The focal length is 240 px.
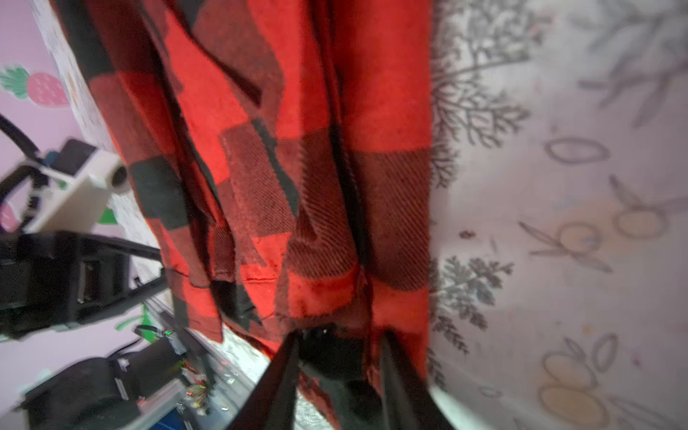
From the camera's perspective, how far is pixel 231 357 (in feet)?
0.815

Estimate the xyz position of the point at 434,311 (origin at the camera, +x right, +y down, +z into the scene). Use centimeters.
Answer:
(3.1, 3.1, 7.9)

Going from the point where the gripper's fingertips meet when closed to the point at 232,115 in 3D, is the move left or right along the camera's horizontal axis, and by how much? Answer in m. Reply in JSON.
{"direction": "left", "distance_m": 0.036}

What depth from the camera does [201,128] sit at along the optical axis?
0.101 metres

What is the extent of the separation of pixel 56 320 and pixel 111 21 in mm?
187

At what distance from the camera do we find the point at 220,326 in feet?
0.528

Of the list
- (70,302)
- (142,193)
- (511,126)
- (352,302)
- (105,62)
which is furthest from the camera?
(70,302)

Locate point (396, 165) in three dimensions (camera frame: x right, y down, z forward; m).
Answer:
(0.014, -0.011, 0.062)

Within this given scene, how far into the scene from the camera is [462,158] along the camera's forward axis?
6.1 centimetres

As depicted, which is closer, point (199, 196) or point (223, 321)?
point (199, 196)

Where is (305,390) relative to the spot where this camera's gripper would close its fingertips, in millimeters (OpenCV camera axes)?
(-19, 42, 37)

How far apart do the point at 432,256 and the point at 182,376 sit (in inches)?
18.95

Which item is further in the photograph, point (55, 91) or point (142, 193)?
point (55, 91)

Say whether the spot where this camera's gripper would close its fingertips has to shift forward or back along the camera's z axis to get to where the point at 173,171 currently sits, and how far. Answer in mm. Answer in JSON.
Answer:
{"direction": "forward", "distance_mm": 36}

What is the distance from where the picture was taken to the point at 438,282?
75 millimetres

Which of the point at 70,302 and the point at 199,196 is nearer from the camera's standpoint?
the point at 199,196

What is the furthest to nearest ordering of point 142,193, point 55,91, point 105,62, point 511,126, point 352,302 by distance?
point 55,91 > point 142,193 > point 105,62 > point 352,302 > point 511,126

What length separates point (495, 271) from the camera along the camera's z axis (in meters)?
0.064

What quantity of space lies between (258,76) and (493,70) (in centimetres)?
5.9

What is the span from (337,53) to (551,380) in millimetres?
97

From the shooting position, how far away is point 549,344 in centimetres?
6.1

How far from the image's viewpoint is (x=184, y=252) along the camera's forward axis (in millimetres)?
146

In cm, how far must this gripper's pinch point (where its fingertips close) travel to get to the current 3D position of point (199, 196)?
10.8

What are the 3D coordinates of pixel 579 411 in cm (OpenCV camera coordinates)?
(6.1, 4.8, 6.1)

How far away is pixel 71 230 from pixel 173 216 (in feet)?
0.332

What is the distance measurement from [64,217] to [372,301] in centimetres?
22.1

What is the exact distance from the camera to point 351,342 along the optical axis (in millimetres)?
97
